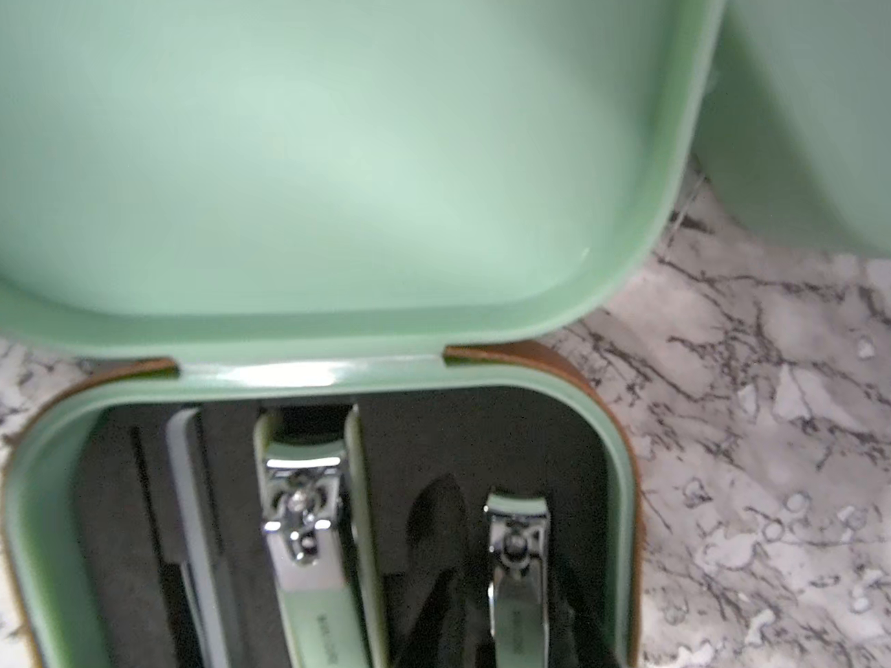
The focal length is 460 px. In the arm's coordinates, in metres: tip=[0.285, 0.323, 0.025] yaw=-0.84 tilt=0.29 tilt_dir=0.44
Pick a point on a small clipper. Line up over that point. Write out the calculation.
Small clipper: pixel (516, 625)
Where the gripper would land: (513, 603)
Error right in the image: about 0.000 m
Error up in the image: about -0.004 m
Image right, in the arm's axes = (cos(yaw), sin(yaw)) = (cos(-0.84), sin(-0.84)) = (0.667, -0.745)
Image up, in the arm's axes = (-sin(yaw), cos(yaw)) = (0.745, 0.667)
Move = error right * image right + error up * image up = 0.000 * (0.667, -0.745) + (-0.004) * (0.745, 0.667) = (-0.003, -0.003) m
Target = tip + move = (0.285, 0.323) + (-0.003, -0.003) = (0.282, 0.320) m
Length of the move = sqrt((-0.003)^2 + (-0.003)^2) = 0.004 m
Lined up to begin with (within 0.02 m)? 0.004 < 0.02, so yes
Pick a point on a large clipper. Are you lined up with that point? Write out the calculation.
Large clipper: pixel (317, 582)
Where the gripper would land: (513, 603)
Error right in the image: about -0.037 m
Error up in the image: about 0.009 m
Image right, in the arm's axes = (cos(yaw), sin(yaw)) = (cos(-0.84), sin(-0.84)) = (0.667, -0.745)
Image up, in the arm's axes = (-sin(yaw), cos(yaw)) = (0.745, 0.667)
Move = error right * image right + error up * image up = -0.037 * (0.667, -0.745) + 0.009 * (0.745, 0.667) = (-0.018, 0.034) m
Target = tip + move = (0.285, 0.323) + (-0.018, 0.034) = (0.267, 0.357) m
Length of the move = sqrt((-0.018)^2 + 0.034^2) = 0.038 m
Lined up (within 0.02 m)? 0.038 >= 0.02, so no
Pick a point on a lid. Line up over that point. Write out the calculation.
Lid: pixel (294, 118)
Where the gripper would land: (513, 603)
Error right in the image: about -0.028 m
Error up in the image: about 0.081 m
Image right, in the arm's axes = (cos(yaw), sin(yaw)) = (cos(-0.84), sin(-0.84)) = (0.667, -0.745)
Image up, in the arm's axes = (-sin(yaw), cos(yaw)) = (0.745, 0.667)
Move = error right * image right + error up * image up = -0.028 * (0.667, -0.745) + 0.081 * (0.745, 0.667) = (0.042, 0.075) m
Target = tip + move = (0.285, 0.323) + (0.042, 0.075) = (0.327, 0.398) m
Length of the move = sqrt(0.042^2 + 0.075^2) = 0.086 m
Lined up to begin with (within 0.02 m)? 0.086 >= 0.02, so no
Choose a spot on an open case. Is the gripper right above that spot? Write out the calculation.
Open case: pixel (45, 510)
Where the gripper would land: (513, 603)
Error right in the image: about -0.081 m
Error up in the image: about 0.026 m
Image right, in the arm's axes = (cos(yaw), sin(yaw)) = (cos(-0.84), sin(-0.84)) = (0.667, -0.745)
Image up, in the arm's axes = (-sin(yaw), cos(yaw)) = (0.745, 0.667)
Move = error right * image right + error up * image up = -0.081 * (0.667, -0.745) + 0.026 * (0.745, 0.667) = (-0.035, 0.078) m
Target = tip + move = (0.285, 0.323) + (-0.035, 0.078) = (0.250, 0.401) m
Length of the move = sqrt((-0.035)^2 + 0.078^2) = 0.085 m
Lined up (within 0.02 m)? 0.085 >= 0.02, so no
